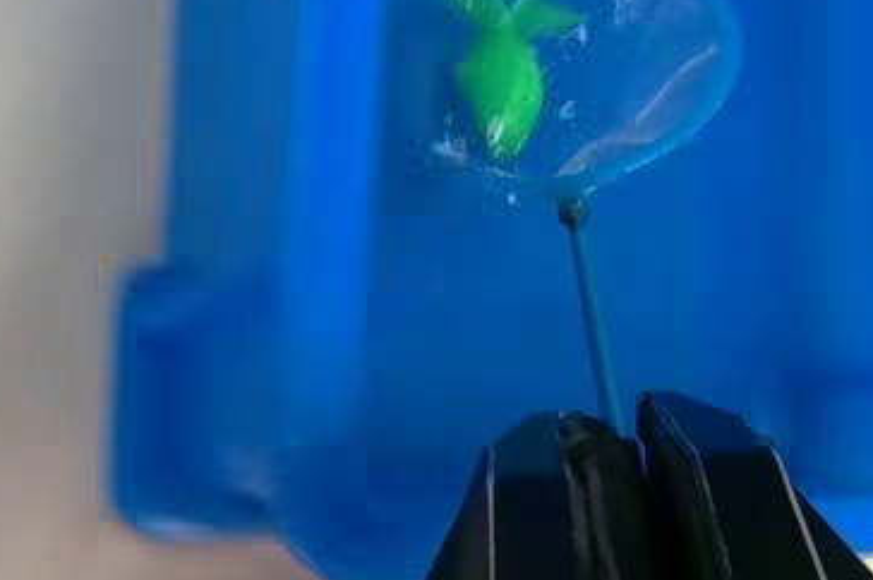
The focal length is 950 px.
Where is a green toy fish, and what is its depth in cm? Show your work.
Position in the image: (502, 73)
Opposite edges: (467, 55), (580, 23)
Span in pixels = sqrt((580 - 467)^2 + (55 - 23)^2) = 117 px
Physical span ≈ 2.4 cm
Depth = focal length * physical span / span in pixels = 950 * 2.4 / 117 = 19.5 cm
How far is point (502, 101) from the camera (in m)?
0.184
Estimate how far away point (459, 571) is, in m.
0.065
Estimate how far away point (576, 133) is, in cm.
19.1
